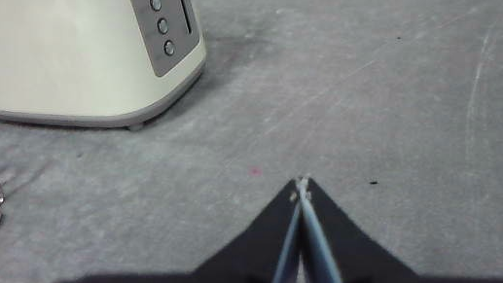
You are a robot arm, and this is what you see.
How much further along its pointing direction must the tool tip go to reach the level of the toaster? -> 22.7 cm
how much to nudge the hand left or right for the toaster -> 17.0 cm left
